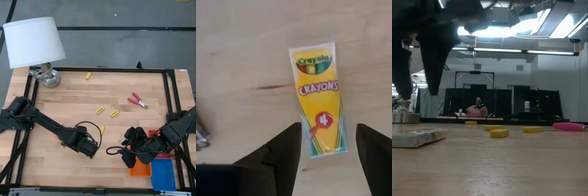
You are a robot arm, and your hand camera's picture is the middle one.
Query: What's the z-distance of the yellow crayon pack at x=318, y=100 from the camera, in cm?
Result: around 14.6 centimeters
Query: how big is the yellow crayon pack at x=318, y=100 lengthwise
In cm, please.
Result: around 9.4 centimeters
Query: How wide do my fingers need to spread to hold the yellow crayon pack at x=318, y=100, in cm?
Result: around 3.5 centimeters
